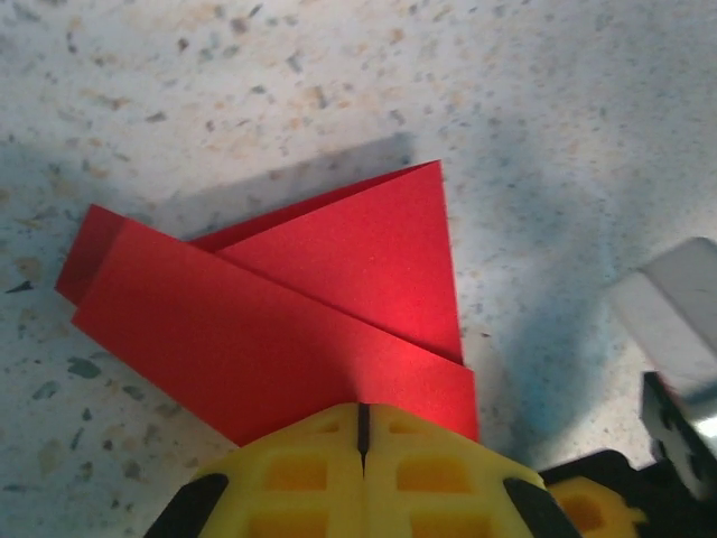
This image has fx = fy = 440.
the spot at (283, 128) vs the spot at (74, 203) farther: the spot at (283, 128)
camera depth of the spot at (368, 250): 9.1 centimeters
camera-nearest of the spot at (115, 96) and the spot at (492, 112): the spot at (115, 96)
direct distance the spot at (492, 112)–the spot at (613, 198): 9.0 centimeters
